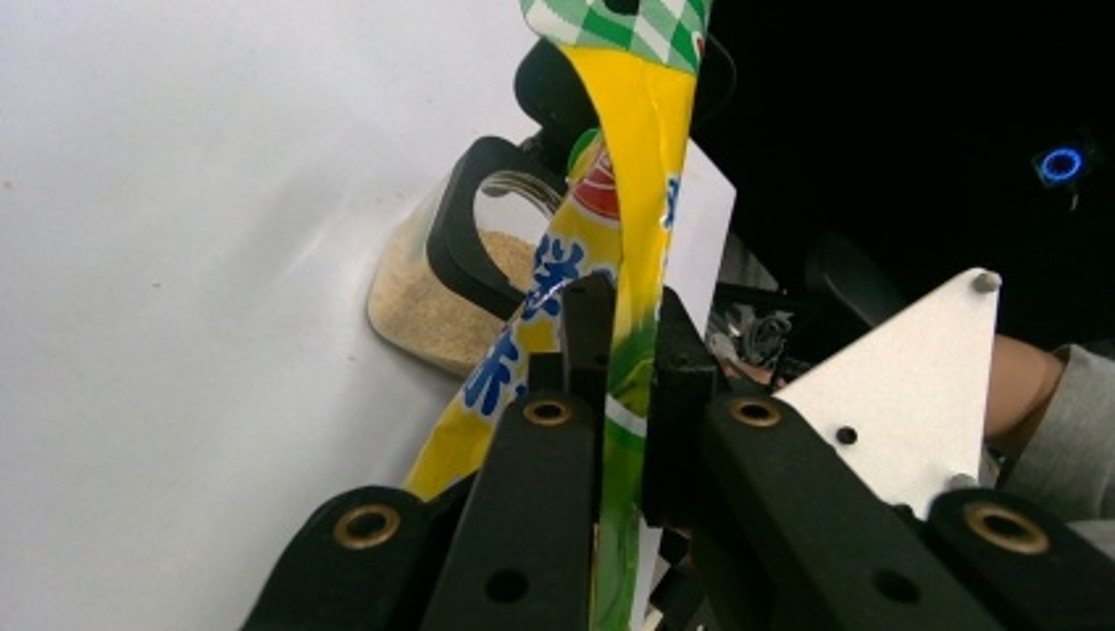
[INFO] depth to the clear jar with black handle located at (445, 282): 21.5 cm
